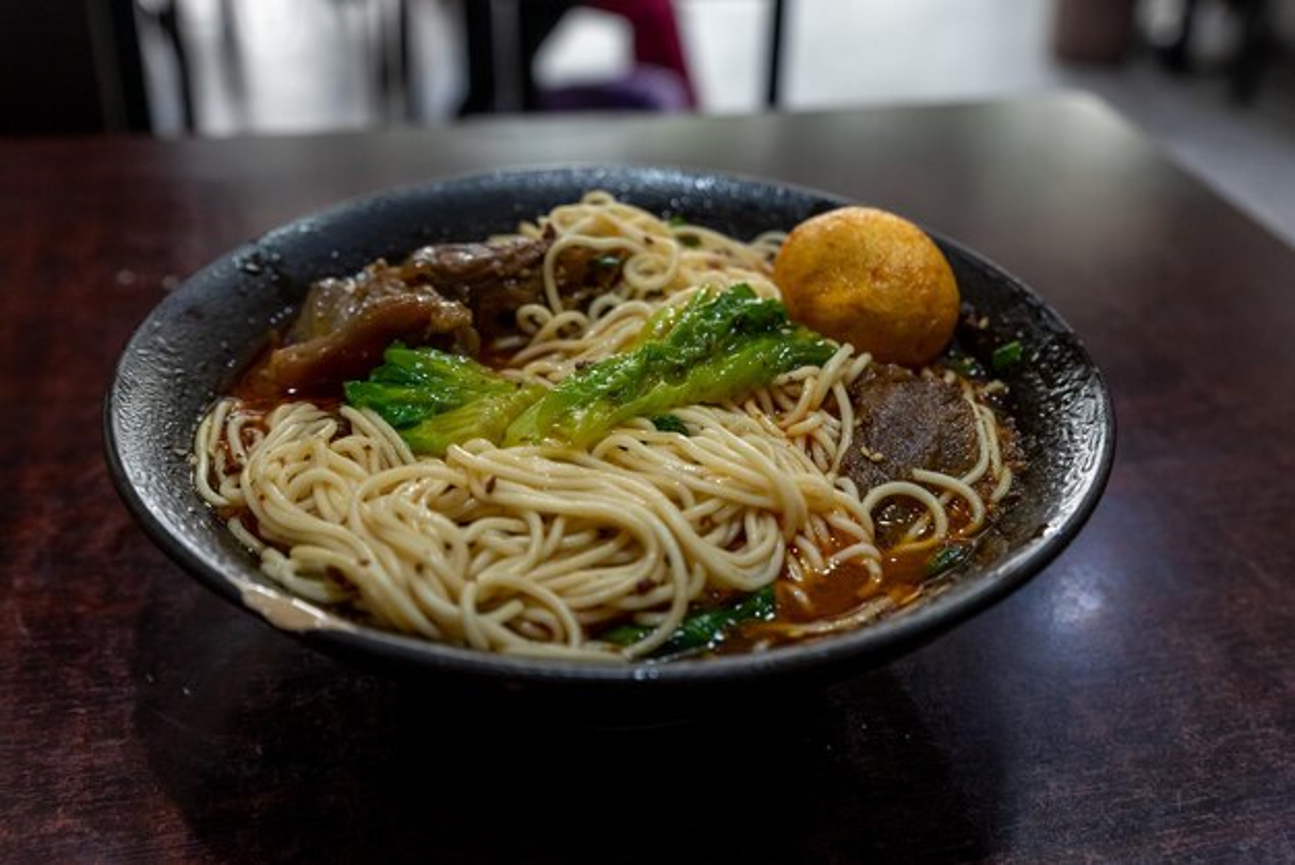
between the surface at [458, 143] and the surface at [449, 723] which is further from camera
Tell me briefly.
It's the surface at [458, 143].
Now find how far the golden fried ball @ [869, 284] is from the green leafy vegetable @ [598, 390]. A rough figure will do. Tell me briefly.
70 millimetres or so.
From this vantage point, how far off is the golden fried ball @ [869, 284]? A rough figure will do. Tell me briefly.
It's 430 millimetres away.
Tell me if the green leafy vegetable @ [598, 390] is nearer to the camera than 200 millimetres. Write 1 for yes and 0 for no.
0
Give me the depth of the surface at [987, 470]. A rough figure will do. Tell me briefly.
406 millimetres, roughly.
